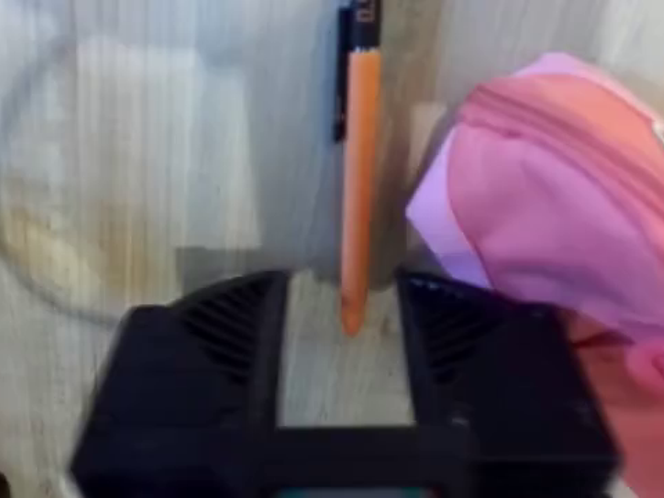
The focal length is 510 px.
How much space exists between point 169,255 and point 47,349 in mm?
76

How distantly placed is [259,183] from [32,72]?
83 mm

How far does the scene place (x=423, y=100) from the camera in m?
0.172

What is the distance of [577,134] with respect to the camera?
12.2cm

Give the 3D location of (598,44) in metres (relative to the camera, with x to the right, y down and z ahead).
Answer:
(0.087, -0.067, 0.163)

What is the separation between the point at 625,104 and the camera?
14.0cm

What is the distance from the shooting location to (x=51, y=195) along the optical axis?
0.189 meters

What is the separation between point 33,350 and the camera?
0.223m

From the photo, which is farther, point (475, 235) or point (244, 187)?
point (244, 187)

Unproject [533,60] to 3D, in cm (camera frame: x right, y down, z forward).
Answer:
(6.6, -6.2, 16.5)

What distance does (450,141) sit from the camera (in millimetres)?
158

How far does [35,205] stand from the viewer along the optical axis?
0.191 metres

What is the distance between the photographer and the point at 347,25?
0.510 ft

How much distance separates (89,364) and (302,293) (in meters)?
0.103

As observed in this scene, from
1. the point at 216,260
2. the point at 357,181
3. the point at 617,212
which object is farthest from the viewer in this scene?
the point at 216,260

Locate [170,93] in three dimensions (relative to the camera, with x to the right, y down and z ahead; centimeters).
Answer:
(-5.5, -5.3, 17.1)

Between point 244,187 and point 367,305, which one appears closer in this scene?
point 244,187

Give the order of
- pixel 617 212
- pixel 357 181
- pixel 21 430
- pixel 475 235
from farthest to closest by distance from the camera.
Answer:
pixel 21 430, pixel 357 181, pixel 475 235, pixel 617 212

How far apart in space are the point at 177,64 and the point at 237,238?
0.066 meters

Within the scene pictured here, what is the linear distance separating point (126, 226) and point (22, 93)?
0.056 meters

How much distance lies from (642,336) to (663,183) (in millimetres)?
42

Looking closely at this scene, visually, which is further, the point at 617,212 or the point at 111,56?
the point at 111,56

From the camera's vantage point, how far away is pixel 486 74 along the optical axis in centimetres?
16.7
